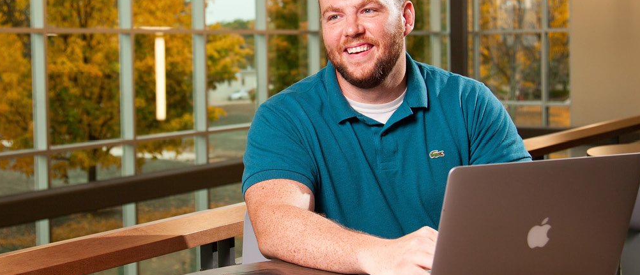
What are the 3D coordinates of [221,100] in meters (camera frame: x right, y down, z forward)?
(-1.16, -0.43, 9.67)

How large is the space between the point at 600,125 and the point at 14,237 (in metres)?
5.45

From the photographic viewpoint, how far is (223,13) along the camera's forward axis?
9559 mm

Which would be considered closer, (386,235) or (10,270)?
(10,270)

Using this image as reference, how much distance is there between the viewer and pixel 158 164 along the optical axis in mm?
8794

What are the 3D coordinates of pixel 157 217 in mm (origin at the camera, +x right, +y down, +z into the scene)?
(-1727, 855, 8734)

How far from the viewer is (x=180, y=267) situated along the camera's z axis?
28.4 ft

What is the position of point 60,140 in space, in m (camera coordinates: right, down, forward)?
(-2.50, 0.03, 7.89)

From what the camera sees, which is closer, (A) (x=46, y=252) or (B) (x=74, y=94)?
(A) (x=46, y=252)

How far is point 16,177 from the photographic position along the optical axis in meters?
7.45

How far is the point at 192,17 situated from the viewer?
917cm

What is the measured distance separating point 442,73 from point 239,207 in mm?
592

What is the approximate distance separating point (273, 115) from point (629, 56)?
1230 cm

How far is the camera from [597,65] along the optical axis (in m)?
13.2

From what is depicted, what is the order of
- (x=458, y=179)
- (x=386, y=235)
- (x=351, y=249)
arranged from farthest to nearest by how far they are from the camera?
(x=386, y=235)
(x=351, y=249)
(x=458, y=179)

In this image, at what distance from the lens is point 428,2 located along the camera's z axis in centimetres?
1395

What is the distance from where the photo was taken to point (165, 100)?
8.91 m

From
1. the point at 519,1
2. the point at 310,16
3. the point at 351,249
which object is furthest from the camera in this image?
the point at 519,1

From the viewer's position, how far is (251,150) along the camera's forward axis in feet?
5.77

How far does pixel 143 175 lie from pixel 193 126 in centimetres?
105

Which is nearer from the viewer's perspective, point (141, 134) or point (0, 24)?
point (0, 24)

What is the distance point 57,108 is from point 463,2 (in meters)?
8.16

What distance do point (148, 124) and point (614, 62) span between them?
7.84 m
